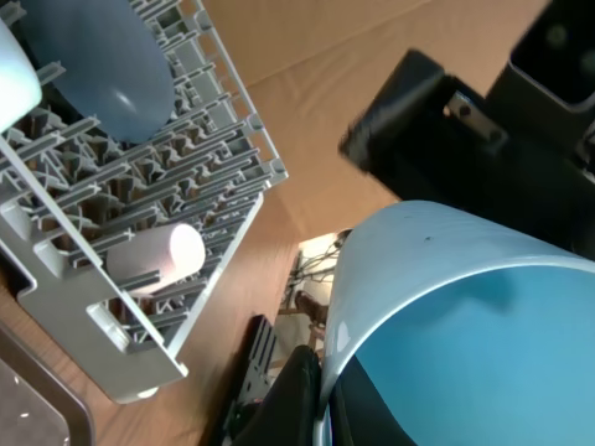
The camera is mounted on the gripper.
nearer to lens (the spot at pixel column 574, row 191 / the spot at pixel column 31, row 372): The spot at pixel column 574, row 191.
closest between the spot at pixel column 529, row 191 and the spot at pixel column 269, row 295: The spot at pixel column 529, row 191.
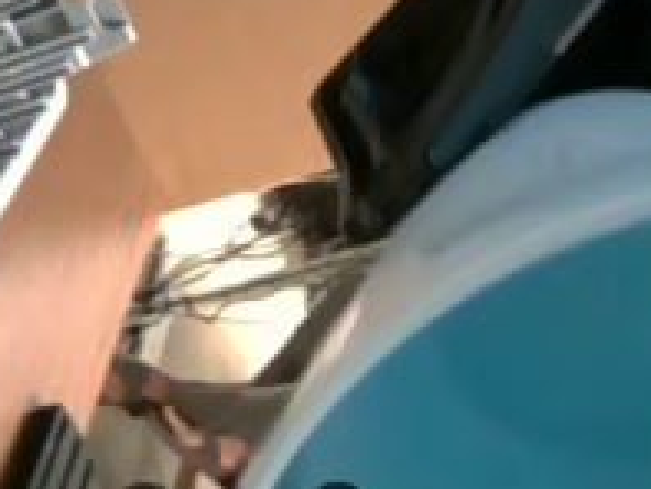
nearer to lens (the spot at pixel column 193, row 285 / the spot at pixel column 4, row 156): The spot at pixel column 4, row 156.
closest between the spot at pixel column 249, row 110 and the spot at pixel column 54, row 285: The spot at pixel column 54, row 285.
